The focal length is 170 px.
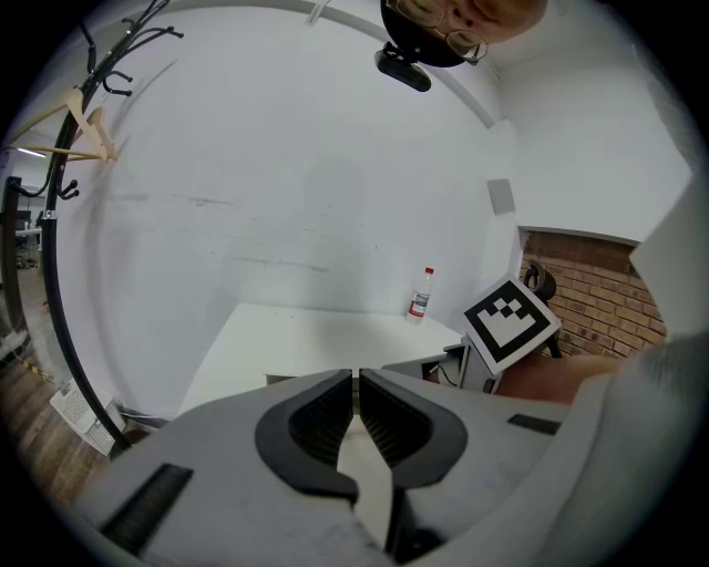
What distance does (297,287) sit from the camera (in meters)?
0.526

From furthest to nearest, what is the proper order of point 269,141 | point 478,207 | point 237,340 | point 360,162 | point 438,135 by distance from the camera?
point 478,207 > point 438,135 > point 360,162 > point 269,141 > point 237,340

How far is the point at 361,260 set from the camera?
595 mm

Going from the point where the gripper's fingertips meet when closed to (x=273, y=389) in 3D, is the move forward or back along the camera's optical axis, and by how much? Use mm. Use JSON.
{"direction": "back", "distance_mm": 37}

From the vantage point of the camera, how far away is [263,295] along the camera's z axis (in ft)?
1.595

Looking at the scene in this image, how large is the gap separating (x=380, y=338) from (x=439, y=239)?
21.39 inches

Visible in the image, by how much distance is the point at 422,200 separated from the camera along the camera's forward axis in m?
0.644

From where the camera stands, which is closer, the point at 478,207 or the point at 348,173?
the point at 348,173

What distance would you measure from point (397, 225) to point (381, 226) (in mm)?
71

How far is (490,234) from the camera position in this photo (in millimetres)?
905

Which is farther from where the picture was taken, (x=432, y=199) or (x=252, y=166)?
(x=432, y=199)

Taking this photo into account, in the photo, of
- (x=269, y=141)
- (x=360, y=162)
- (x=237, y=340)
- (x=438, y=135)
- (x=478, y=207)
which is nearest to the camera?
(x=237, y=340)

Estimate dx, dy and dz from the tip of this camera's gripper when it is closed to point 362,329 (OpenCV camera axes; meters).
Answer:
(0.016, 0.097, 0.393)

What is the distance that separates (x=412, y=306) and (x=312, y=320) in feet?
1.243

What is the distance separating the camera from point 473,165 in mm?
736

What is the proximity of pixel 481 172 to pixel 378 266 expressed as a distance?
36.86 inches

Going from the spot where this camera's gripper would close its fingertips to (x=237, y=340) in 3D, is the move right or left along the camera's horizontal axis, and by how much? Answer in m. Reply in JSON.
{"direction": "left", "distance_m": 0.253}

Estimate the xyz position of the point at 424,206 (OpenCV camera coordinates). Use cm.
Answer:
(30.1, -32.1, 65.4)

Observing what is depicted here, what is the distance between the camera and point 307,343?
366mm

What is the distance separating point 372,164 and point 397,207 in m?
0.185

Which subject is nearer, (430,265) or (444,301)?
(430,265)

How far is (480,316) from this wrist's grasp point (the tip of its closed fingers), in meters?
0.099

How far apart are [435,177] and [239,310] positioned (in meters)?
0.917

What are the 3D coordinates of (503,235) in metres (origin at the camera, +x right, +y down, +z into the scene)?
(0.945, -0.291, 0.836)

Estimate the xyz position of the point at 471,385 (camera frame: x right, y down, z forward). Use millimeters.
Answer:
(93, 84, 105)

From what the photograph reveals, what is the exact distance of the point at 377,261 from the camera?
2.033 ft

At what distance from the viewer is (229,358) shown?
0.243 m
